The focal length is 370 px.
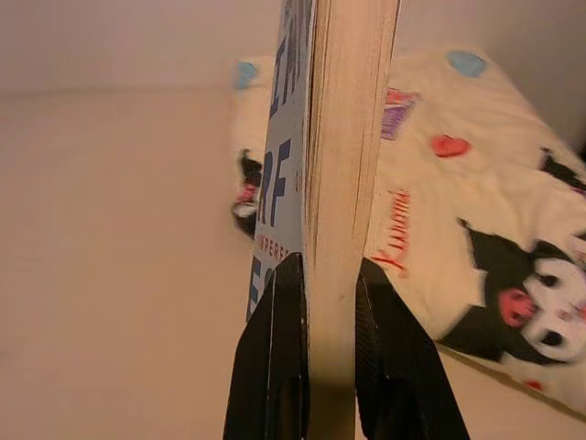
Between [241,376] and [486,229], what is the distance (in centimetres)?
53.8

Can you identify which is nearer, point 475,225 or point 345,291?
point 345,291

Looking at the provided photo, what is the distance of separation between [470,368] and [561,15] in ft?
2.97

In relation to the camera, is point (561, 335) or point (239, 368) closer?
point (239, 368)

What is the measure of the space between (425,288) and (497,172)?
270 millimetres

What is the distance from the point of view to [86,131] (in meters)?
0.83

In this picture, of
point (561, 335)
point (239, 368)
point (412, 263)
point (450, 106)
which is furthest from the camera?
point (450, 106)

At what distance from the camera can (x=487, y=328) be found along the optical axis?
1.430 ft

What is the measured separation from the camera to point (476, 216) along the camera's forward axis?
548mm

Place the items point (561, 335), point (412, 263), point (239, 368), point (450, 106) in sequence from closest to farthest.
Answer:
point (239, 368)
point (561, 335)
point (412, 263)
point (450, 106)

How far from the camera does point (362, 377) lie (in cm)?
7.3

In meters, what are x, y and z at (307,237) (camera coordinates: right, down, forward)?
(0.003, 0.005, 0.080)

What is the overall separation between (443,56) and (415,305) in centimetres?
71.3

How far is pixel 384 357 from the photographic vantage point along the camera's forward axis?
67 mm

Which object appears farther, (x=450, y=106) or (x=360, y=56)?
(x=450, y=106)

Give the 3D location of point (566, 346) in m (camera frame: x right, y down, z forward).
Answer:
(0.287, 0.138, 0.400)

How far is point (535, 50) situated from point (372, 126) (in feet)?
3.76

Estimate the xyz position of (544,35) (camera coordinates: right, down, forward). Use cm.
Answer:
(62.3, -45.0, 94.4)

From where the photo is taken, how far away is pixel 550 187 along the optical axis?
0.54 m

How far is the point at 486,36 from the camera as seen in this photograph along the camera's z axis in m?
0.94

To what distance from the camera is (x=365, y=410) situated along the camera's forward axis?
0.07 m

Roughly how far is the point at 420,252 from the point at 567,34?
841mm

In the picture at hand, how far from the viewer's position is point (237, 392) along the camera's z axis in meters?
0.06
